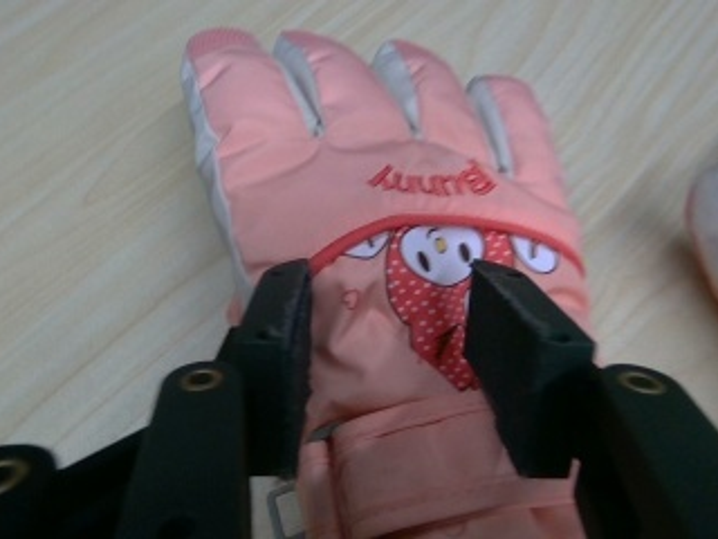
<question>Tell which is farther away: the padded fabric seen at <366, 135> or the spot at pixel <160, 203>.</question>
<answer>The spot at pixel <160, 203>.</answer>
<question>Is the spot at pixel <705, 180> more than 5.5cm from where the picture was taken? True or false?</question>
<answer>True.</answer>
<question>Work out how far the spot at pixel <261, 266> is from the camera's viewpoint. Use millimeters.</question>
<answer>95mm.</answer>
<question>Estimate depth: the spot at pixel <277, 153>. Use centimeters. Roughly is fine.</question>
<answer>11cm.</answer>
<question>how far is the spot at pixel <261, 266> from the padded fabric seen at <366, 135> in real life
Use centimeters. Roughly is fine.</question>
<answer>5cm.</answer>
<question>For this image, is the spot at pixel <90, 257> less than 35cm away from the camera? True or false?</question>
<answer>True.</answer>
